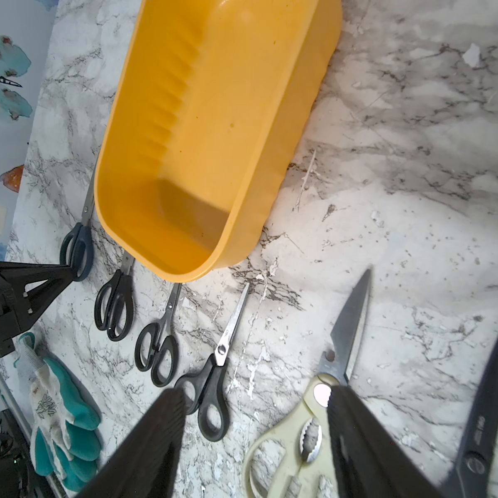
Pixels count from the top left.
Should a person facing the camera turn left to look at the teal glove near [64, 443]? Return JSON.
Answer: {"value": "no"}
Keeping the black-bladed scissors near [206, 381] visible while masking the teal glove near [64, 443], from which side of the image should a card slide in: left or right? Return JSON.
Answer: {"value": "left"}
